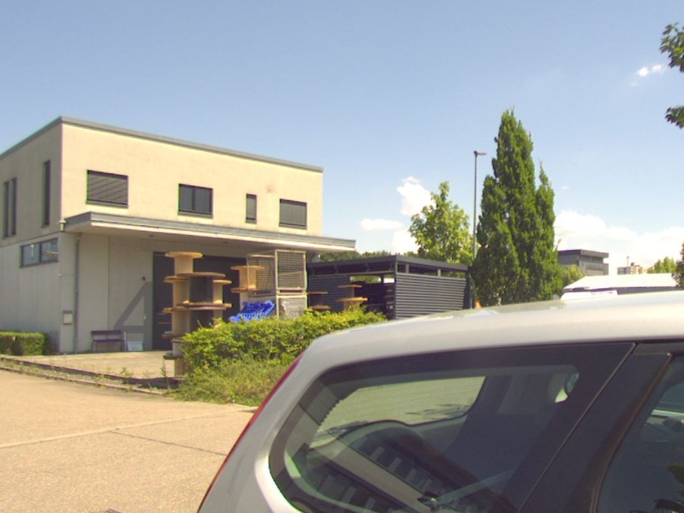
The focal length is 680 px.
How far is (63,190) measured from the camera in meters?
28.5

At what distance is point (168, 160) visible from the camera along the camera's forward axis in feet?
102

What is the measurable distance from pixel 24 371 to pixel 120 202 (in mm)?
9474

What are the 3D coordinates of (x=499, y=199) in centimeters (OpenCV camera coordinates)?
(624, -219, 2663)

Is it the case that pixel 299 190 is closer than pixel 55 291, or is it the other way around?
pixel 55 291

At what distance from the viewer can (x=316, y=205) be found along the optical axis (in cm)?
3587

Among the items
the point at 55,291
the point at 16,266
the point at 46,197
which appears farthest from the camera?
the point at 16,266

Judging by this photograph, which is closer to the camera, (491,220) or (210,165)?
(491,220)

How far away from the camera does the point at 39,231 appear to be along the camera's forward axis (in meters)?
30.4

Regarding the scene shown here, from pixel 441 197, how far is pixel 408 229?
2358 mm

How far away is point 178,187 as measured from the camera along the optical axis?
3152 cm

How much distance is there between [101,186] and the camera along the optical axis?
29.5 metres

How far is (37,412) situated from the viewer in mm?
11765

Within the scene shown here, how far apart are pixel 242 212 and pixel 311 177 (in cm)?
450

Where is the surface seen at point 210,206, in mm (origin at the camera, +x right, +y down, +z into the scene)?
(-5906, -2163, 32321)

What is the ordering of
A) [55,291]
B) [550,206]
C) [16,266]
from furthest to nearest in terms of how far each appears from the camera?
[16,266] → [55,291] → [550,206]

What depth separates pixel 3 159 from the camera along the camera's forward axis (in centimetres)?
3550

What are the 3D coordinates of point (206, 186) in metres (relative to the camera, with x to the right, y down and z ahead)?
(-6.03, -3.02, 32.21)

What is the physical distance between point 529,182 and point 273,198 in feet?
43.0

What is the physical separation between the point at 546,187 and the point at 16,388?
19.1 metres

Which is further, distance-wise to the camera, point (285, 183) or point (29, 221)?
point (285, 183)

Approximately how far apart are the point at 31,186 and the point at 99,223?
287 inches

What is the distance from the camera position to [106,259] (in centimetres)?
2932
